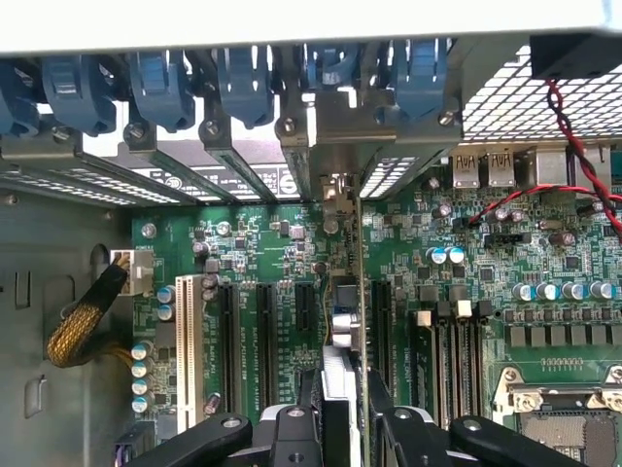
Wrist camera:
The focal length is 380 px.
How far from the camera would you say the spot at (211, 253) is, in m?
0.210 meters
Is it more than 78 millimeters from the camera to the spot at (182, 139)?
yes
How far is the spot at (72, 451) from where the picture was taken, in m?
0.169 meters
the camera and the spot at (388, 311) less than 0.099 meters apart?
no
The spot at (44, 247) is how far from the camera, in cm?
15.7 centimeters
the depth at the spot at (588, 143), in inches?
6.9 inches
